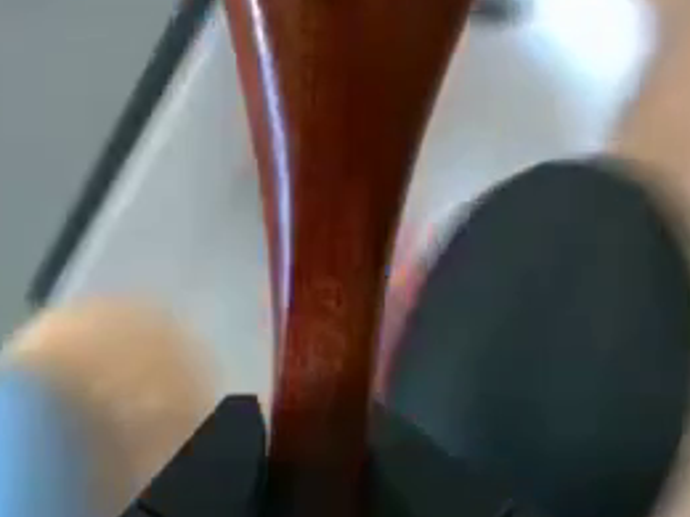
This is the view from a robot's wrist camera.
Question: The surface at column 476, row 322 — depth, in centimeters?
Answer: 19.8 centimeters.

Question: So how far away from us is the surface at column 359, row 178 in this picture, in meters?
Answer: 0.079 meters from the camera.

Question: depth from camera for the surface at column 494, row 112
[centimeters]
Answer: The depth is 35.5 centimeters.

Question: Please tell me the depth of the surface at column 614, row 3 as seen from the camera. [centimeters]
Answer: The camera is 29.6 centimeters from the surface at column 614, row 3.

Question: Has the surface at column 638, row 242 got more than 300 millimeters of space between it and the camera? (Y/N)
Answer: N

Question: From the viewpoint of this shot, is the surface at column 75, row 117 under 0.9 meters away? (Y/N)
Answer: N

